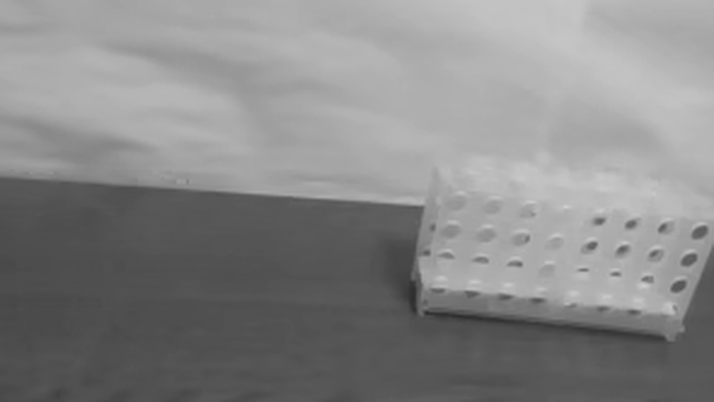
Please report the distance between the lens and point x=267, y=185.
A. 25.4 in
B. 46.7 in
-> A
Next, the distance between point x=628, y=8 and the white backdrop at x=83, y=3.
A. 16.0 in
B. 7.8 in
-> A
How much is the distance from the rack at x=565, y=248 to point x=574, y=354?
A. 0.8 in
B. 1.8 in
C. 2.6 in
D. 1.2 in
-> C
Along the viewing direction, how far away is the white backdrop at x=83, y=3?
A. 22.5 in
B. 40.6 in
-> A
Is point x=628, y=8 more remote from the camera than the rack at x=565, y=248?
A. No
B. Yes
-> B
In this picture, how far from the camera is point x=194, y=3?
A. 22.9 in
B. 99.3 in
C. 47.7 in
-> A
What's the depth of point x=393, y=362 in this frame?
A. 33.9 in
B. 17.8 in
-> B
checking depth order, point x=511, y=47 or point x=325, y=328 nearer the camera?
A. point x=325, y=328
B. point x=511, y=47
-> A
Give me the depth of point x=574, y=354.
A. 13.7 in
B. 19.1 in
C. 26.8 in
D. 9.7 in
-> B
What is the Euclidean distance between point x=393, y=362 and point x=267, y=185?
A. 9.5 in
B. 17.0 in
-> A
